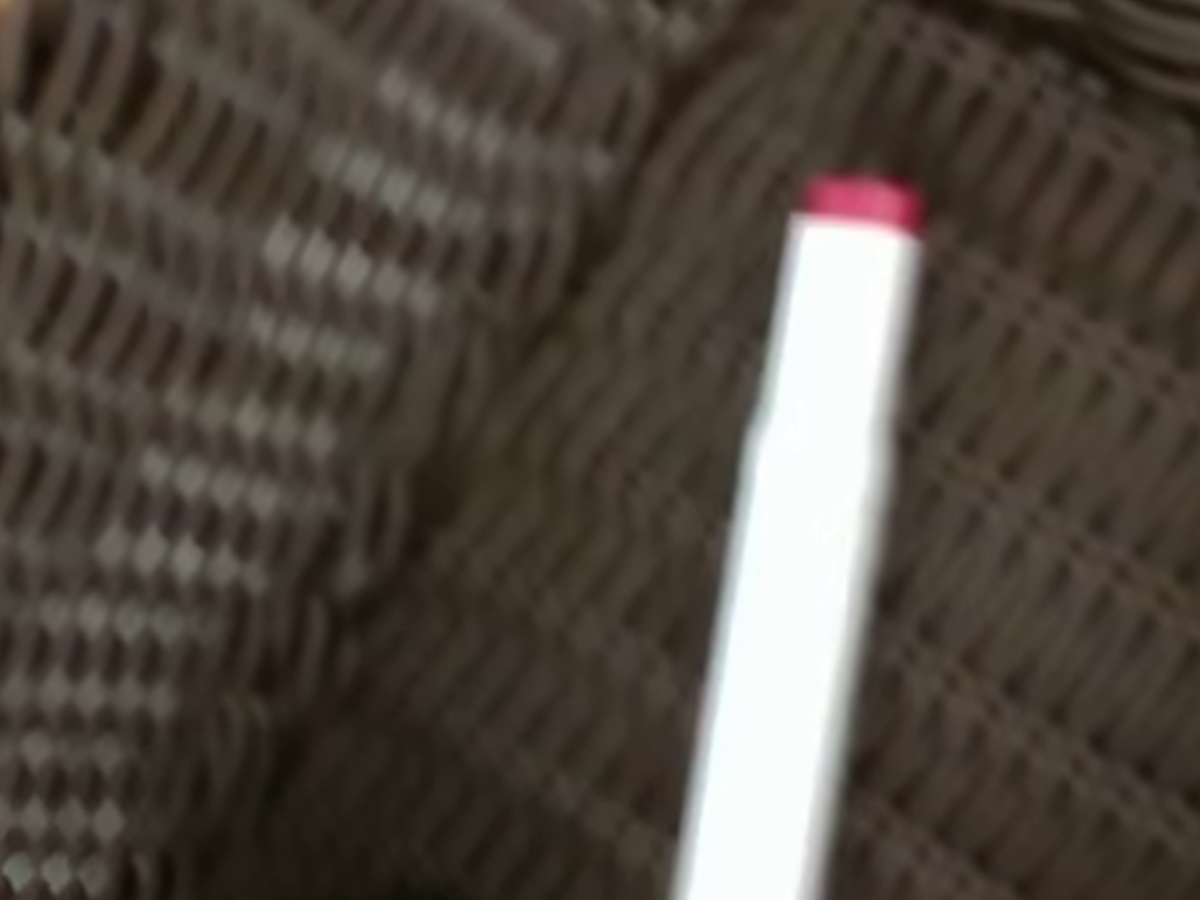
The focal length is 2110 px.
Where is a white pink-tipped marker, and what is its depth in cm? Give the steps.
Location: (774, 737)
Edges: (699, 746), (844, 769)
Apparent size = √((844 − 699)² + (769 − 746)²) = 147 px
True size ≈ 1.7 cm
Depth = focal length × true size / apparent size = 2110 × 1.7 / 147 = 24.4 cm
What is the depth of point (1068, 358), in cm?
25.1
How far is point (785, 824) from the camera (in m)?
0.250
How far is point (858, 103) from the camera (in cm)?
26.3
